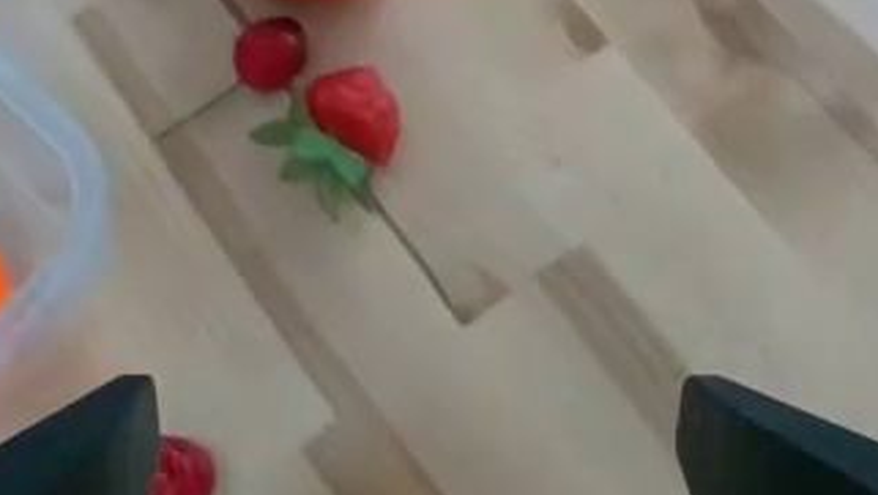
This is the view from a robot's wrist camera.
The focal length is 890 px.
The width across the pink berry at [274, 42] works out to 2 cm.
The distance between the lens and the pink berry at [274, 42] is 26 cm.
